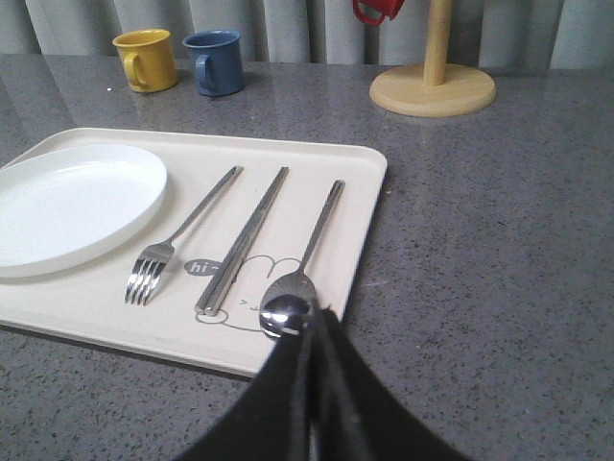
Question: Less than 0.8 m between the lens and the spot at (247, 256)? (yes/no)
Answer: Yes

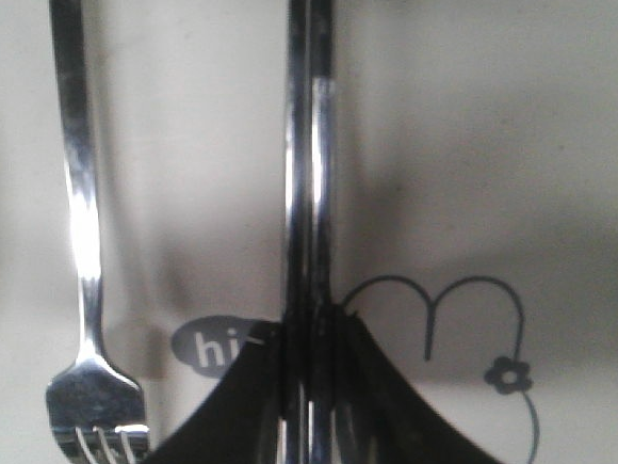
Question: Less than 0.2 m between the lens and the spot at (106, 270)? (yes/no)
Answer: Yes

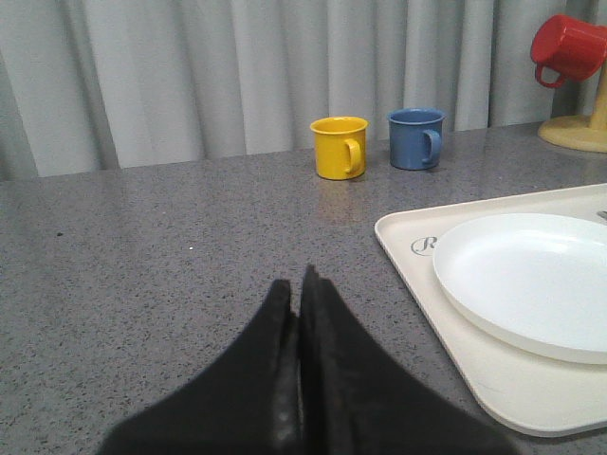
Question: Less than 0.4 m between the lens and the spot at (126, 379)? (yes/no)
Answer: Yes

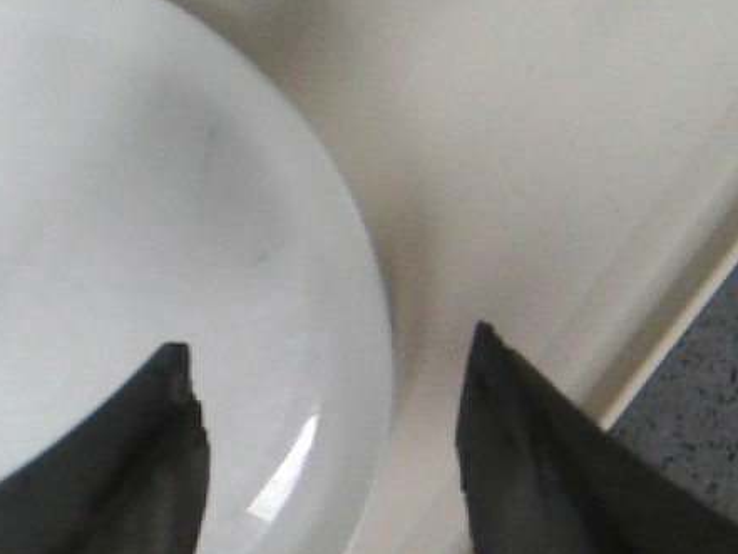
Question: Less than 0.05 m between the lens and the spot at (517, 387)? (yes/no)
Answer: No

